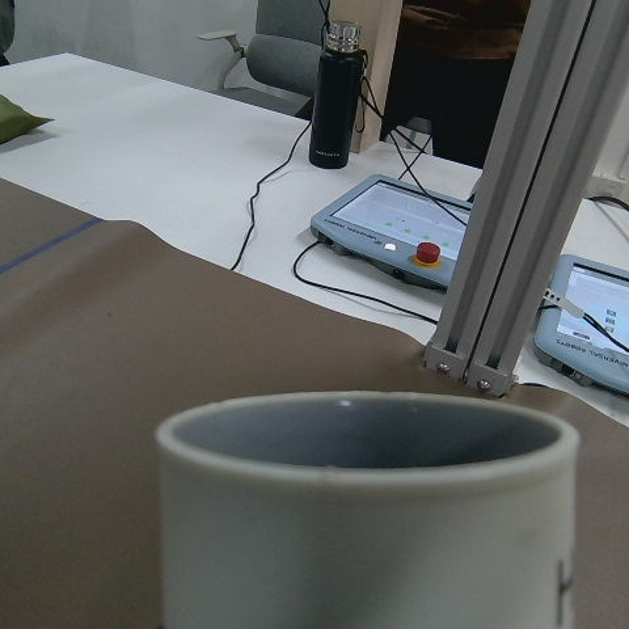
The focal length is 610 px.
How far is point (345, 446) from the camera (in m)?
0.17
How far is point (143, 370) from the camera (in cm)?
45.2
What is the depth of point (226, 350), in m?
0.48
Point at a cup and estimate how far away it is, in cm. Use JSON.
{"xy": [370, 510], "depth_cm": 9.2}
